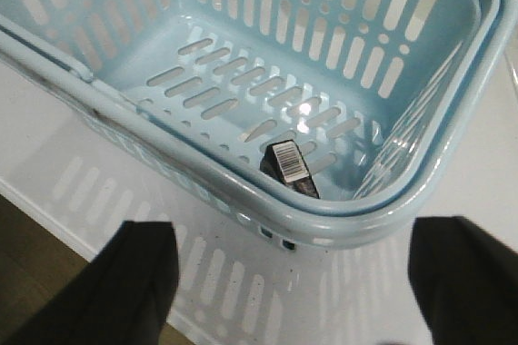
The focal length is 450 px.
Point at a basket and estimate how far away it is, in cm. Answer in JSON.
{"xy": [205, 44], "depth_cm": 47.0}
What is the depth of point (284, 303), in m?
0.357
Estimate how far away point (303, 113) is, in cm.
43.5
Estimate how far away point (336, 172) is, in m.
0.406
